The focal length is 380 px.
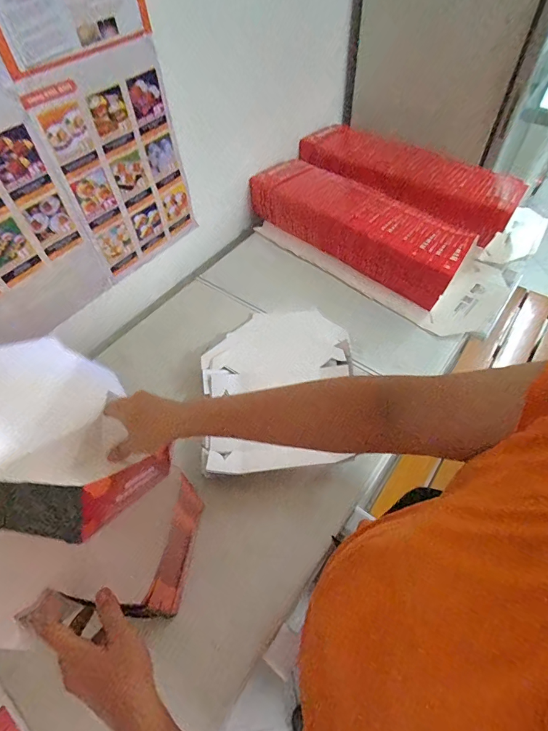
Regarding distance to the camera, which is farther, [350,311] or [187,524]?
[350,311]

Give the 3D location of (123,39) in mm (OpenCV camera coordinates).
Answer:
(-273, -591, 690)

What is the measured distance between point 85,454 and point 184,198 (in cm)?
71.9

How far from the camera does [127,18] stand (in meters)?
0.680

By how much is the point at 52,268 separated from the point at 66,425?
43.3 cm

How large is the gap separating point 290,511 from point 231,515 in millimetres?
111

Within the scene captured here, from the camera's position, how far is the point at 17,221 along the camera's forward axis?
688mm

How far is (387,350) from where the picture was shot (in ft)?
3.123

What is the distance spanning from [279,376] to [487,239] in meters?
0.698

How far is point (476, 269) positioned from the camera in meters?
1.007

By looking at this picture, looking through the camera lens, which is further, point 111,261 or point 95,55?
point 111,261

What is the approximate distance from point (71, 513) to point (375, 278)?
0.869 meters

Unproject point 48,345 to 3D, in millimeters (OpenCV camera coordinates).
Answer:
(-302, -27, 511)

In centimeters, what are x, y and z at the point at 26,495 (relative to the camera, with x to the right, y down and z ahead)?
(-23.7, 12.5, 36.5)

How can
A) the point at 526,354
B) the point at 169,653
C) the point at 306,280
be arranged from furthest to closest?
the point at 526,354, the point at 306,280, the point at 169,653

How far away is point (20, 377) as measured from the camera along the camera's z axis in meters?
0.472

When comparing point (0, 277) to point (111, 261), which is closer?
point (0, 277)

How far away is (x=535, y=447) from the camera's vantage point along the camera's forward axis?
0.250 meters

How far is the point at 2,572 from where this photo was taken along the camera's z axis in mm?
541

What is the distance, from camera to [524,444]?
0.856 feet

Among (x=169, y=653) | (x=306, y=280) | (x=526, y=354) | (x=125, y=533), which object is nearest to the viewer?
(x=169, y=653)

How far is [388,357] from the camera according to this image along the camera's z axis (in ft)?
3.124

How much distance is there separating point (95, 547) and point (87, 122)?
746mm
